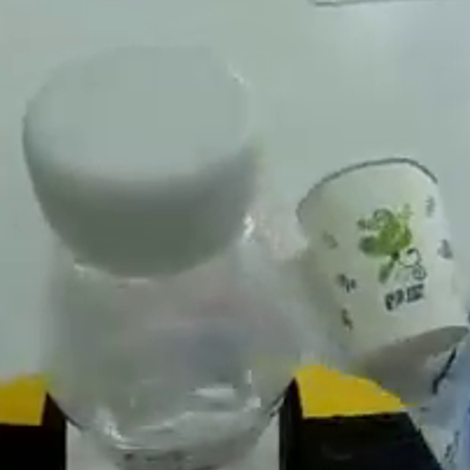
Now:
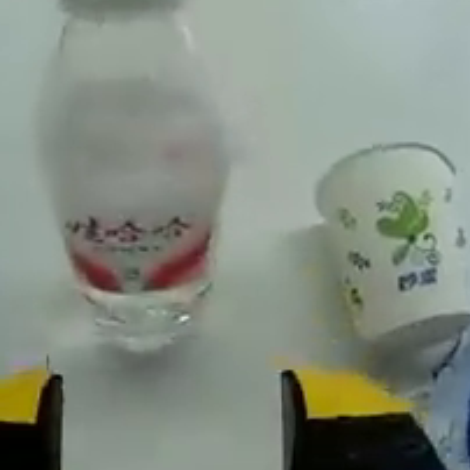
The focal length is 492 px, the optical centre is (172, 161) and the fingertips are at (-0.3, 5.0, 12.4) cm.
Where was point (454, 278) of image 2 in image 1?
[442, 291]
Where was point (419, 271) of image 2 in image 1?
[405, 287]
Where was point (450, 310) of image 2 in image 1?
[440, 325]
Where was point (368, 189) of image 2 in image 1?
[348, 209]
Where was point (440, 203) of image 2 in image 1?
[422, 217]
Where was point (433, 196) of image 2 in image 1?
[415, 210]
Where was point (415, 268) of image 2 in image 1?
[401, 285]
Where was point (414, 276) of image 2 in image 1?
[400, 293]
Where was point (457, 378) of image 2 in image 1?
[456, 387]
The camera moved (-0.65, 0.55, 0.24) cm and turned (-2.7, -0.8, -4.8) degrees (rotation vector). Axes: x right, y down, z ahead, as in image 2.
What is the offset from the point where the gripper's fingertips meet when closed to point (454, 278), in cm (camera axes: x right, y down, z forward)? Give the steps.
Same point in image 1: (442, 291)
Lens distortion: too large to triangulate
Depth ≈ 16.6 cm
Right of the camera ≈ 11.0 cm
Down from the camera ≈ 4.6 cm
From the fingertips = (right, down, depth) - fingertips = (11.0, 4.6, 16.6) - (-0.3, 5.0, 12.4) = (11.3, -0.4, 4.2) cm
Would closing now pinch that exact spot? no
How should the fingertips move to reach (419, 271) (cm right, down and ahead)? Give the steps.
Same point in image 1: (405, 287)
Lens distortion: too large to triangulate
Depth ≈ 16.9 cm
Right of the camera ≈ 9.5 cm
Down from the camera ≈ 4.2 cm
From the fingertips = (right, down, depth) - fingertips = (9.5, 4.2, 16.9) - (-0.3, 5.0, 12.4) = (9.8, -0.8, 4.5) cm
Would closing now pinch that exact spot? no
